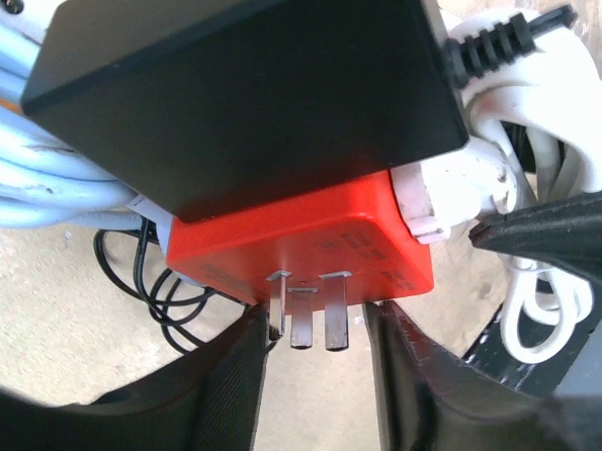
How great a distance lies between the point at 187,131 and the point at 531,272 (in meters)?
0.11

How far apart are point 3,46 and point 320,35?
0.09 metres

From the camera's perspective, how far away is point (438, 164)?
0.337 feet

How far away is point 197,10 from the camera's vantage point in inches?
2.65

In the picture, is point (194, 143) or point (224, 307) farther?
point (224, 307)

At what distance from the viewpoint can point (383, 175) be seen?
0.10 metres

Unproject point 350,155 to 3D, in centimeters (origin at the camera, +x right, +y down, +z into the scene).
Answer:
(1.0, -1.4, 8.6)

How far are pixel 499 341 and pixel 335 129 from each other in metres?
0.29

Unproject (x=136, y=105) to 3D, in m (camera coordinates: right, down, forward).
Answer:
(-0.028, -0.021, 0.078)

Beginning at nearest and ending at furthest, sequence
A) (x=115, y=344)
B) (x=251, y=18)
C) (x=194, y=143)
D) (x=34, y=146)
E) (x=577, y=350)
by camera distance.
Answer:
(x=251, y=18) → (x=194, y=143) → (x=34, y=146) → (x=115, y=344) → (x=577, y=350)

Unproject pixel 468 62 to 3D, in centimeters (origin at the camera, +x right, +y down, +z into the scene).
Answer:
(3.5, -3.4, 8.7)

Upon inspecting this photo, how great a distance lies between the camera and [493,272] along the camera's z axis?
298mm

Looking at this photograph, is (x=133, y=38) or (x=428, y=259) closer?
(x=133, y=38)

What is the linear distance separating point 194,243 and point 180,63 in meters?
0.05

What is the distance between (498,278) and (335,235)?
0.25 metres

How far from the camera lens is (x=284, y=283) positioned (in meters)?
0.12

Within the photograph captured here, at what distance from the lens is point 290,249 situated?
103 millimetres

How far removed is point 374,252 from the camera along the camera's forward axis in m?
0.11

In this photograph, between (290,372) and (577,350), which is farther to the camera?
(577,350)

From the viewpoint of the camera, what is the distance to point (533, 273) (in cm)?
13.4

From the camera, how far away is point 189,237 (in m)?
0.11

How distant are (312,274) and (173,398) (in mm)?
53

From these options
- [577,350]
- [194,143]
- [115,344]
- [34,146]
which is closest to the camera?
[194,143]
